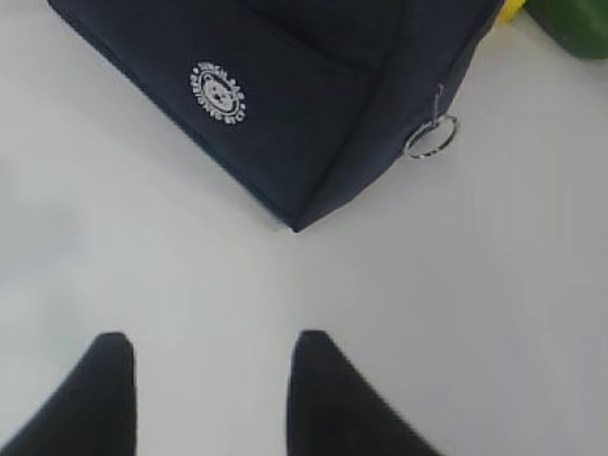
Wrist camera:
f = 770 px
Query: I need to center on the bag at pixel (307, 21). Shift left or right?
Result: right
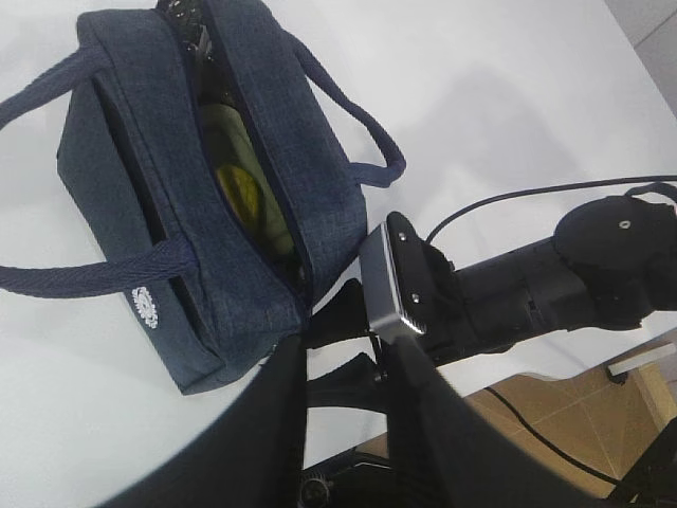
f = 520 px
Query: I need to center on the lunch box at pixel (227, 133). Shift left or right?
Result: left
